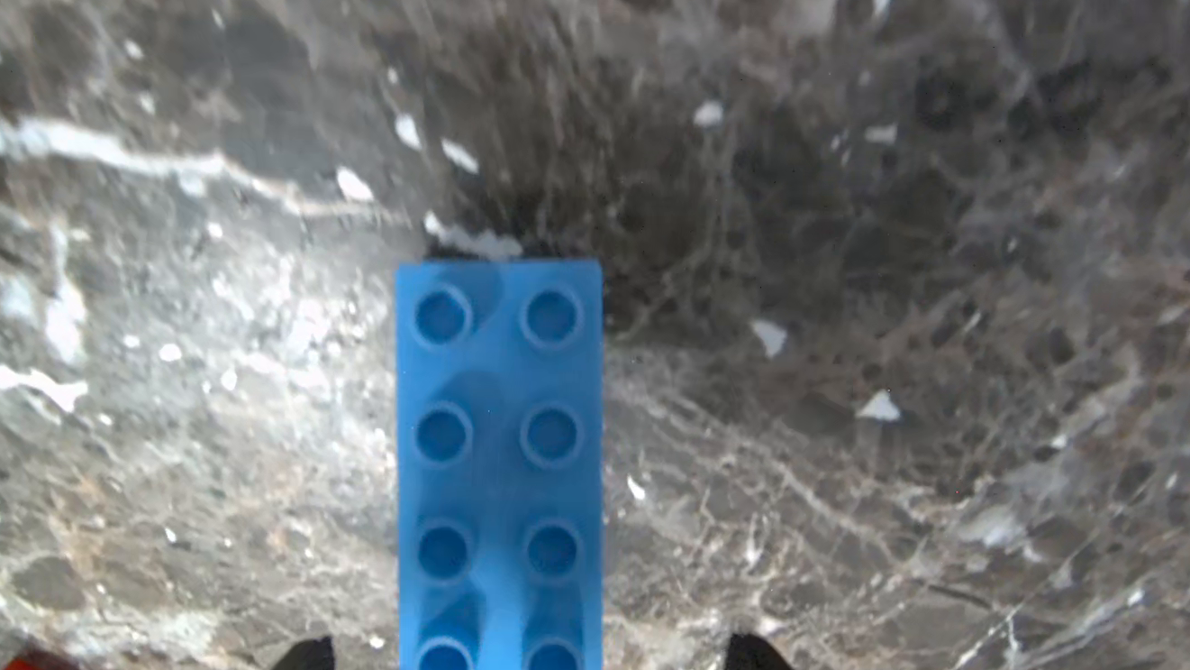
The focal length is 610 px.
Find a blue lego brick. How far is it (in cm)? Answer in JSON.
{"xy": [495, 325], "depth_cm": 8.9}
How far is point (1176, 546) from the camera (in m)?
0.133
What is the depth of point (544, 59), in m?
0.098
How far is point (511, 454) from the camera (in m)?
0.090
